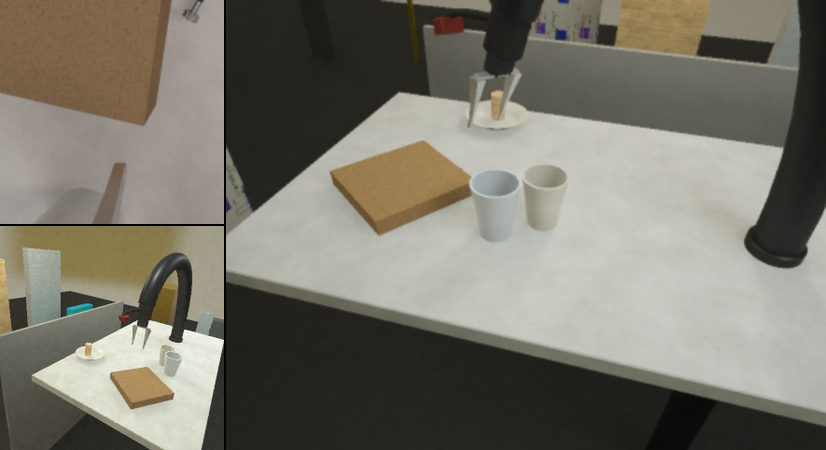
[request] Of the bolt @ (197,5) and the spot at pixel (189,185), is the latter farther from the camera? Write 1 for yes and 0 for no.
[reply] 1
[request] Estimate the camera's range to the spot at pixel (220,174).
[reply] 11.0 inches
[request] Estimate how far the bolt @ (197,5) lies from the spot at pixel (118,202) in the physical scene.
[reply] 5.2 inches
[request] Compare the depth of the spot at pixel (118,202) and the spot at pixel (151,134). Which is farther?
[reply] the spot at pixel (151,134)
[request] Find the depth of the spot at pixel (163,206).
[reply] 12.0 inches
[request] What is the distance between the spot at pixel (189,185) and the spot at pixel (220,174), measured point to point?
[reply] 0.9 inches
